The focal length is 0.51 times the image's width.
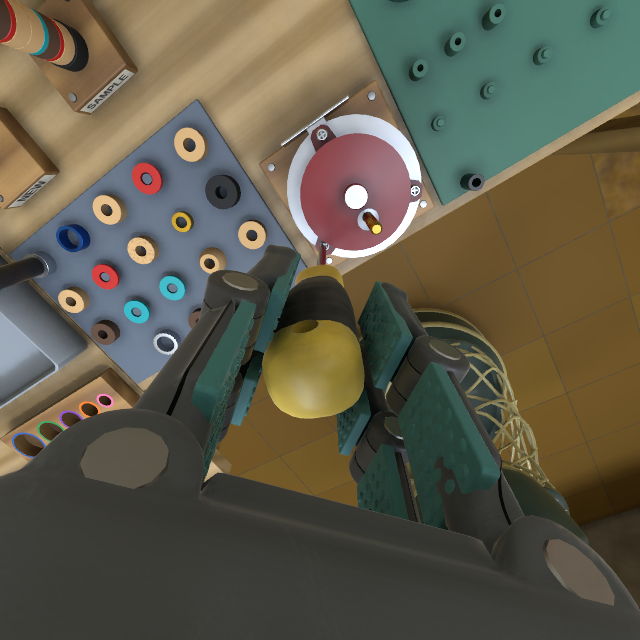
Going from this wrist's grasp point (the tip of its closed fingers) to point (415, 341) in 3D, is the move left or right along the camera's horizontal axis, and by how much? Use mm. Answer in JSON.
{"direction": "right", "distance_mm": 28}

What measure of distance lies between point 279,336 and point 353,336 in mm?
23

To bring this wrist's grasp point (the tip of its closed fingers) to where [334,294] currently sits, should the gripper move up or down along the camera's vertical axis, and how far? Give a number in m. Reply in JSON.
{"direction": "up", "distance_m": 0.018}

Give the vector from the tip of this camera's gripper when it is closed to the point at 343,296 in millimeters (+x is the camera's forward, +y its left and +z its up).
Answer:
(8, -11, 17)

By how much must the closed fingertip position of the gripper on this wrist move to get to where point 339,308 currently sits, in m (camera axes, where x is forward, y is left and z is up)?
(-0.009, -0.008, 0.012)

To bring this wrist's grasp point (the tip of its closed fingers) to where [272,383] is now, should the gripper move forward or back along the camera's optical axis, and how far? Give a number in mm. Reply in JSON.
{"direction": "back", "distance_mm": 26}

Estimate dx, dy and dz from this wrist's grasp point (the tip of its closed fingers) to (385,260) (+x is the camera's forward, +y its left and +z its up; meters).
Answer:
(1.034, -0.226, 0.212)

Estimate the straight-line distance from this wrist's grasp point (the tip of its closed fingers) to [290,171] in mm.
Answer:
200

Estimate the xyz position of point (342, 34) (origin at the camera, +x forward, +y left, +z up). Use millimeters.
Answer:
(317, -21, 267)

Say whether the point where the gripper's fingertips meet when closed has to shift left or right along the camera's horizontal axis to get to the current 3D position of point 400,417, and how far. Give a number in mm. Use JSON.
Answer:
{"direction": "right", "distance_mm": 23}

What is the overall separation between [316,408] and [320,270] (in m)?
0.089

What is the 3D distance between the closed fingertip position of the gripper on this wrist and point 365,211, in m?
0.174

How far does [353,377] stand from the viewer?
10.2 centimetres

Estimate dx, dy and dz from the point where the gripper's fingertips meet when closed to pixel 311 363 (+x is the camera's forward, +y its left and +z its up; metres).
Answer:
(-0.032, 0.001, -0.005)

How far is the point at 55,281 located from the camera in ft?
1.385

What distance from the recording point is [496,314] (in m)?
1.233

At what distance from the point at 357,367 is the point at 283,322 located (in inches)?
1.18

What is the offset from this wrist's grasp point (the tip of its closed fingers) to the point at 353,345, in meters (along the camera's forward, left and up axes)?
(-0.027, -0.011, 0.000)

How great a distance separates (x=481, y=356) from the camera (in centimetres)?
99.9

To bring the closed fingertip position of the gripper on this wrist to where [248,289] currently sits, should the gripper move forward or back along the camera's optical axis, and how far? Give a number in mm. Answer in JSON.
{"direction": "back", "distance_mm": 46}
